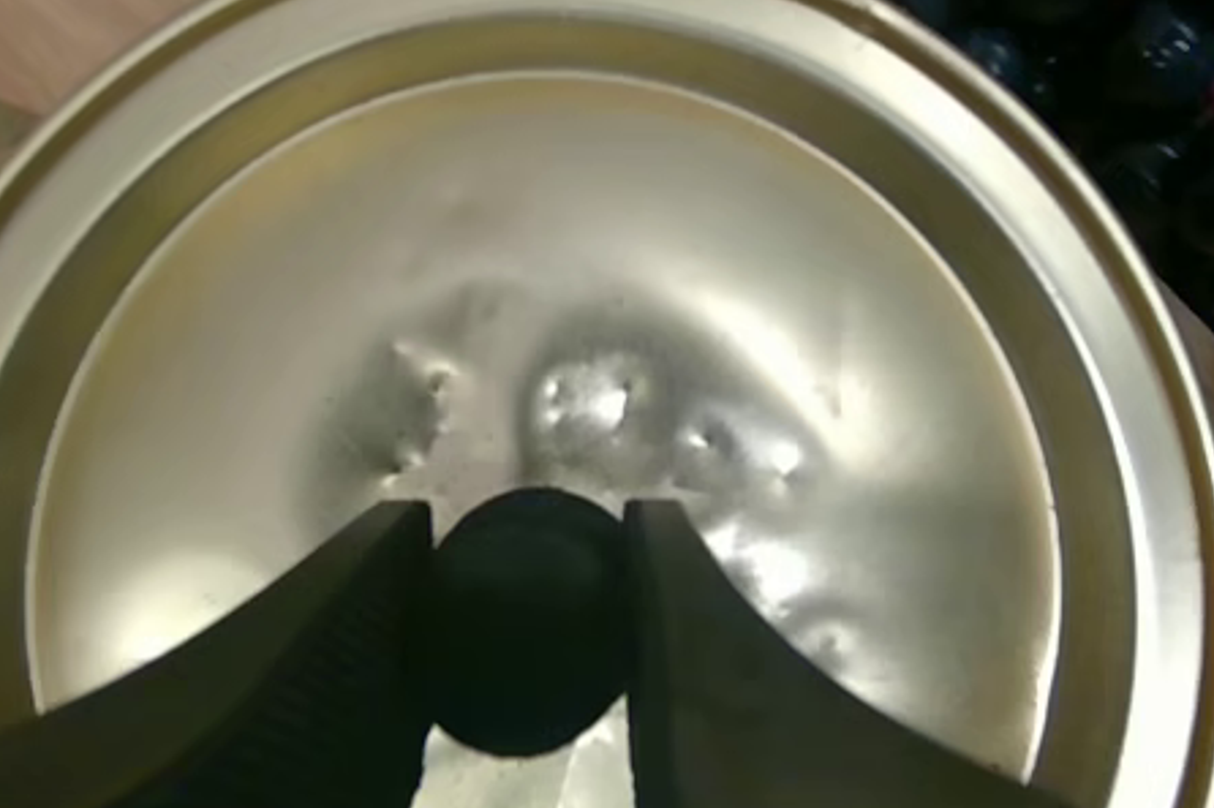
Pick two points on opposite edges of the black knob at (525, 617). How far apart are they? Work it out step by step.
Physical span ≈ 2.9 cm
Endpoints: (525, 491), (525, 757)
Span in the image = 757 − 491 = 266 px
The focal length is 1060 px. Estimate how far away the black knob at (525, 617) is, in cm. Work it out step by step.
Distance from the camera = focal length × physical span ÷ span in the image = 1060 × 2.9 ÷ 266 = 11.6 cm
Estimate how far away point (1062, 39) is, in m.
0.17
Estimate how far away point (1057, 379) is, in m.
0.14
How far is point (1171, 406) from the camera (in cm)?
13.4
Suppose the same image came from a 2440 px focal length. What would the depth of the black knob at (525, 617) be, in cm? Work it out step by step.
Distance from the camera = focal length × physical span ÷ span in the image = 2440 × 2.9 ÷ 266 = 26.6 cm
